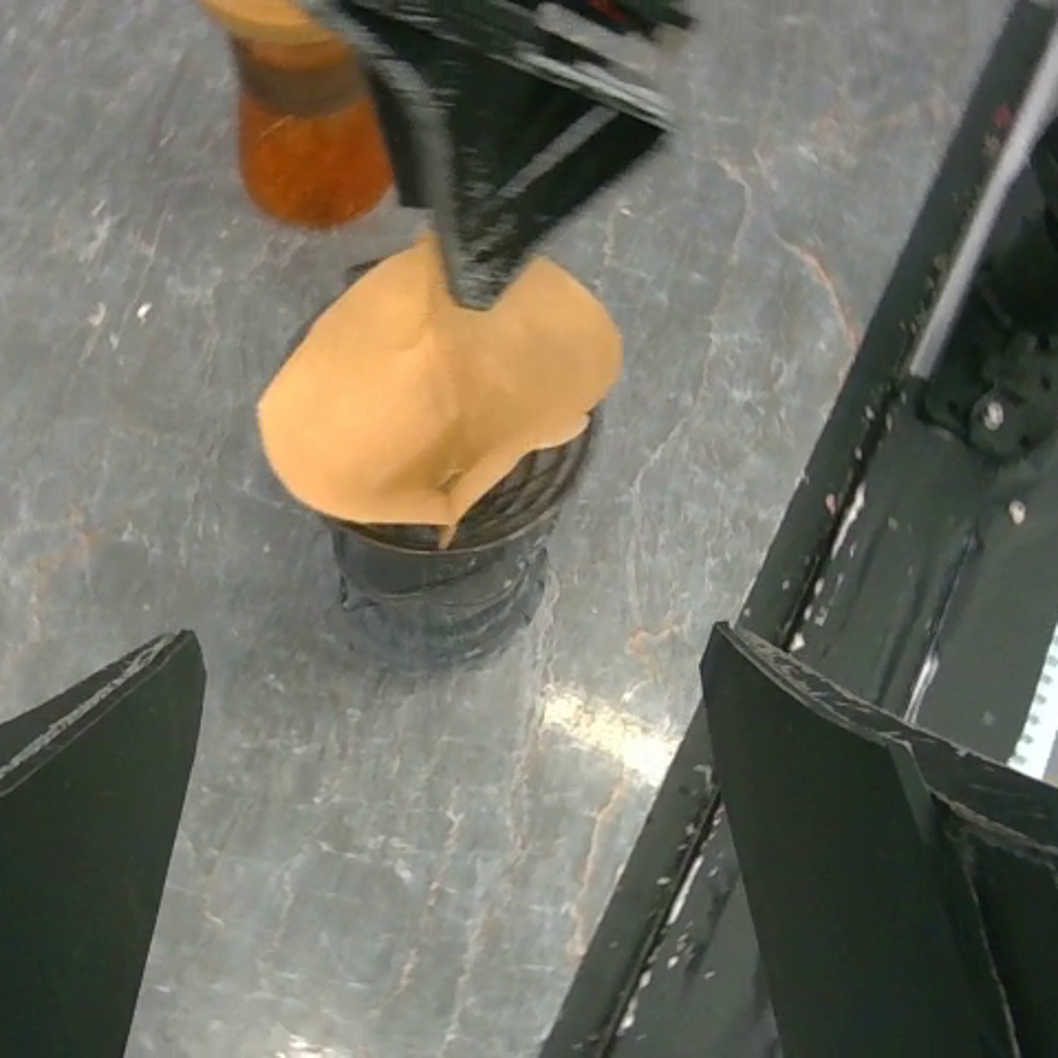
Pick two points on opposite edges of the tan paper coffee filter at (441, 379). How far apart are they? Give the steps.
Physical span ≈ 11.0 cm
Endpoints: (297, 498), (568, 275)
Span in pixels = √((568 - 297)² + (498 - 275)²) = 351 px
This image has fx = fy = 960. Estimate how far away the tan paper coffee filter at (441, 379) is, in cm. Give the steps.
Distance = focal length × physical span / span in pixels = 960 × 11.0 / 351 = 30.1 cm
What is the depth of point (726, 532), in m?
0.483
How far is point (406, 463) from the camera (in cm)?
28.4
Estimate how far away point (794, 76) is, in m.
0.597
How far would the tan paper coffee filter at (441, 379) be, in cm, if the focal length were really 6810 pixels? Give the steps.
Distance = focal length × physical span / span in pixels = 6810 × 11.0 / 351 = 213.4 cm
